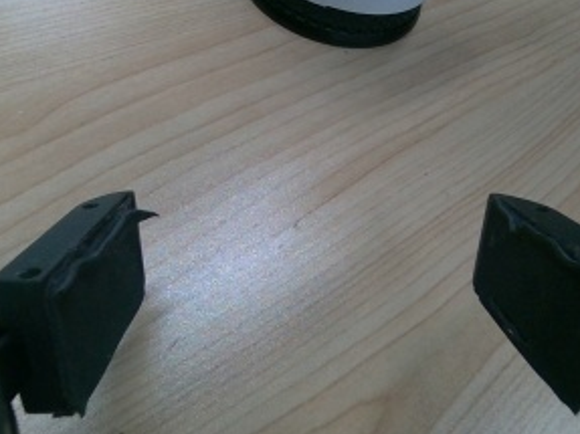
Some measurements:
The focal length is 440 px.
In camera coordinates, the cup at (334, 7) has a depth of 7 inches.
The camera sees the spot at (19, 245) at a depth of 5 inches.
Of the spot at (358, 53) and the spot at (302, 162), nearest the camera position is the spot at (302, 162).
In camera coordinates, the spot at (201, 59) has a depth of 6 inches.
